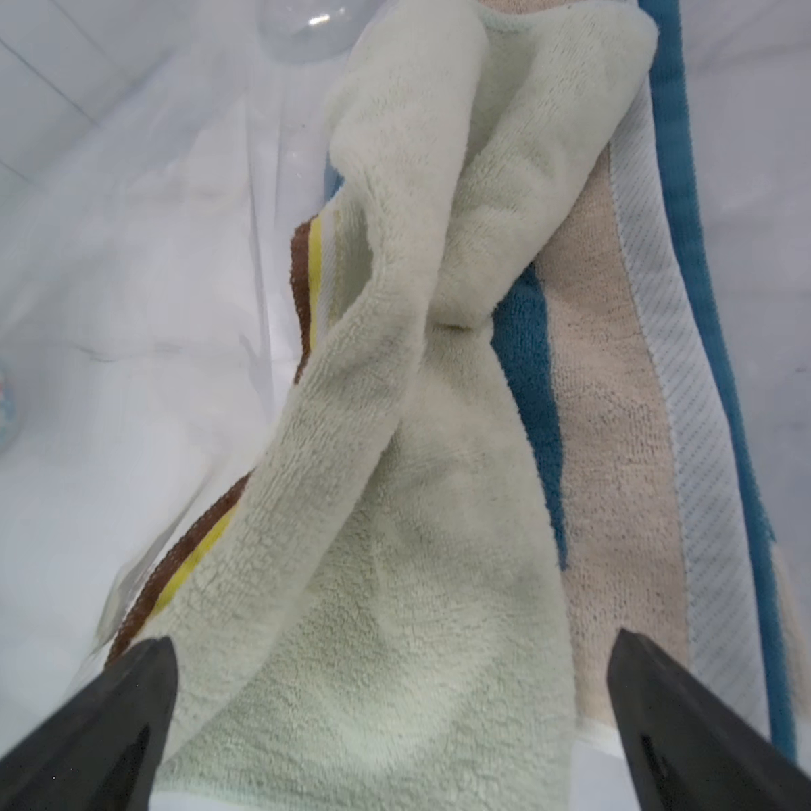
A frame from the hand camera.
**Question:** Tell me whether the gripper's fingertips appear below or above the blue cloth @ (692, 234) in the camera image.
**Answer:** below

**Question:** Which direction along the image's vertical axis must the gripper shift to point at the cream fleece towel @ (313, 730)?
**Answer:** down

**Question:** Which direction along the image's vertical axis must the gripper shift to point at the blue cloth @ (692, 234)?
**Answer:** up

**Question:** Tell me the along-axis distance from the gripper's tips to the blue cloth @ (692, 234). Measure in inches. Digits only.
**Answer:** 5.9

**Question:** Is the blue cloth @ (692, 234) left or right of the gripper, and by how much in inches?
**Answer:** 5.2 right

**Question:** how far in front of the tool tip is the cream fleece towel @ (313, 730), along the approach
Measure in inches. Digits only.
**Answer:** 1.3

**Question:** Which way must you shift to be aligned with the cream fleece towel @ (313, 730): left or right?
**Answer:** left

